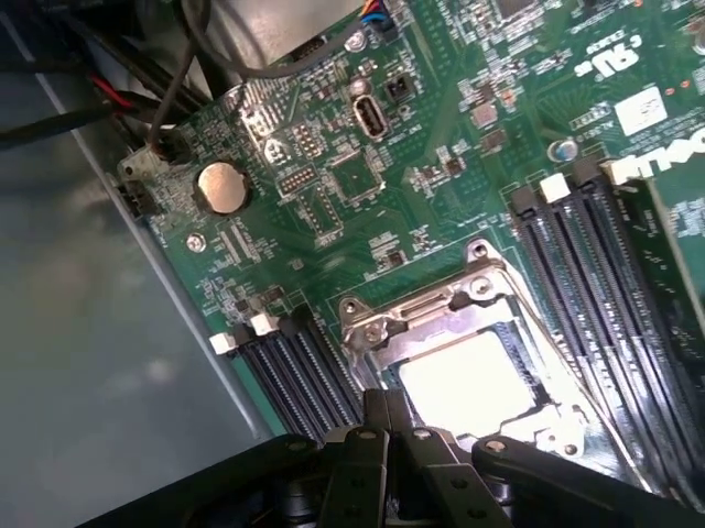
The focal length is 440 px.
What depth does the camera see the cpu at column 468, row 384 at?
A: 93 mm B: 172 mm
B
How far off is the green motherboard at column 441, row 219 from whoever took this picture?
A: 238 mm B: 164 mm
B
Estimate the distance between the camera and the spot at column 89, row 323.
A: 95 mm B: 142 mm
B
Checking: how far is the spot at column 486, row 241 from my camera right now?
A: 162 mm B: 41 mm C: 82 mm
A
Q: distance between the green motherboard at column 441, row 219 and the cpu at column 468, row 384?
A: 27 mm B: 43 mm C: 66 mm D: 103 mm
C
